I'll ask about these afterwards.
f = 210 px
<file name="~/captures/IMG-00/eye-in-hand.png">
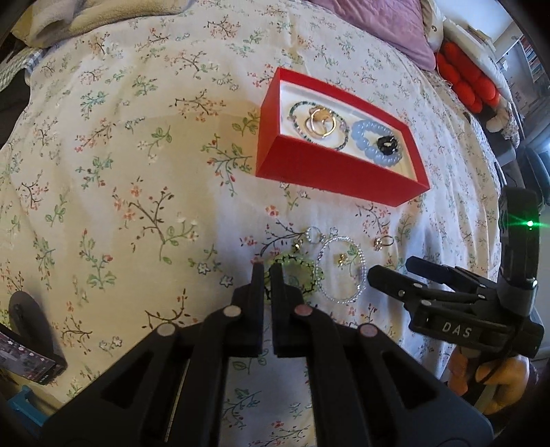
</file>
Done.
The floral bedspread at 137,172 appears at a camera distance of 15.5 centimeters.
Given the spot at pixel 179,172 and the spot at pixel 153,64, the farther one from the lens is the spot at pixel 153,64.
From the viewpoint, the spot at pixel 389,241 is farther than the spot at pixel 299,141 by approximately 7.3 centimeters.
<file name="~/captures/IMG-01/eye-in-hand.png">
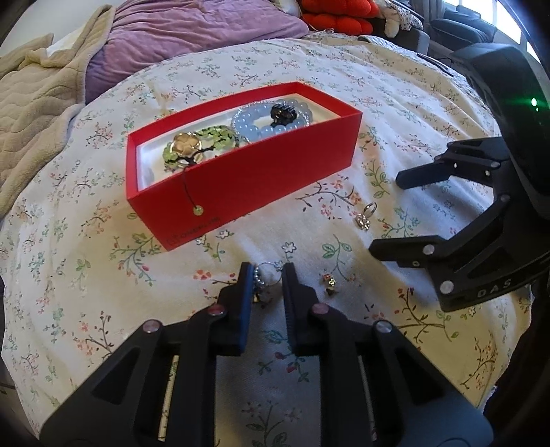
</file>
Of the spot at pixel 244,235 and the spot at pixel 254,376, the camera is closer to the spot at pixel 254,376.
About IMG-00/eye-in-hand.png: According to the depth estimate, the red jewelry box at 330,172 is 16.7 centimeters from the camera.
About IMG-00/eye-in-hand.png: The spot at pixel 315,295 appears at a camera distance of 16.6 centimeters.
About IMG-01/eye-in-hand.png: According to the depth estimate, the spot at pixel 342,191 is 16.7 centimeters from the camera.
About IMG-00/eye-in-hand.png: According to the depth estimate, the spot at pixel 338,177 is 17.3 centimeters from the camera.
